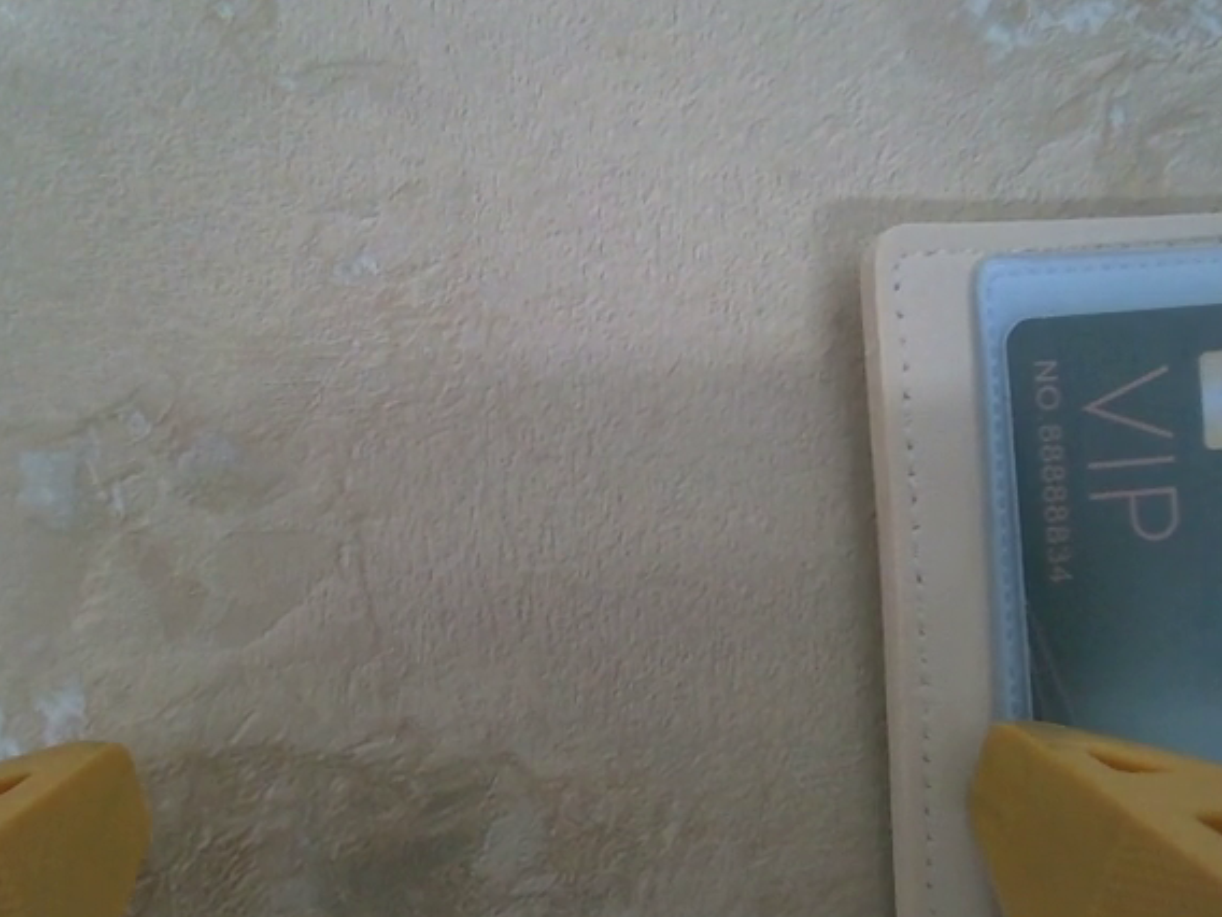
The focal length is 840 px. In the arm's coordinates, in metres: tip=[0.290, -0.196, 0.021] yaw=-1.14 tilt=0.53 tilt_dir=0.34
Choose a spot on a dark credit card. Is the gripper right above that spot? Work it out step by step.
Dark credit card: at (1130, 532)
Spot straight below the gripper: (544, 753)
Gap right in the picture ≈ 0.066 m
Gap up in the picture ≈ 0.027 m
Picture right, in the arm's axes = (cos(yaw), sin(yaw)) = (cos(-1.14), sin(-1.14)) = (0.418, -0.909)
Picture up, in the arm's axes = (-sin(yaw), cos(yaw)) = (0.909, 0.418)
Move = gap right × picture right + gap up × picture up = 0.066 × (0.418, -0.909) + 0.027 × (0.909, 0.418) = (0.052, -0.049) m
Goal = tip + move = (0.290, -0.196) + (0.052, -0.049) = (0.342, -0.245) m
Length of the move = √(0.052² + (-0.049)²) = 0.071 m
Lined up (within 0.02 m)? 0.071 ≥ 0.02, so no
